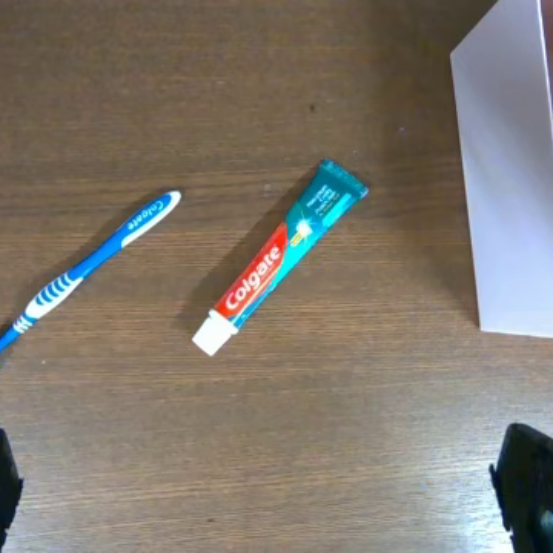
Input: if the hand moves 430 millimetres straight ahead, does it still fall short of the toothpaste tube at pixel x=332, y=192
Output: no
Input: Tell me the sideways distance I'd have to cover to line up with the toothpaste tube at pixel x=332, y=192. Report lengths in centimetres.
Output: right: 4.6 centimetres
